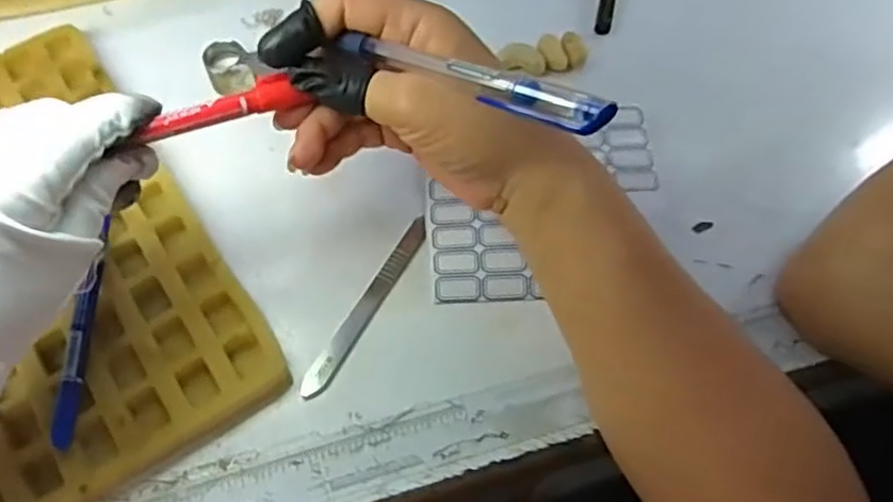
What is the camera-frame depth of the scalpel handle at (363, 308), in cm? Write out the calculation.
Edges: (425, 221), (302, 398)
Actual size parallel to the image plane ≈ 10.8 cm
Apparent size = √((425 − 302)² + (398 − 221)²) = 216 px
Focal length ≈ 700 px
Depth = focal length × actual size / apparent size = 700 × 10.8 / 216 = 35.0 cm
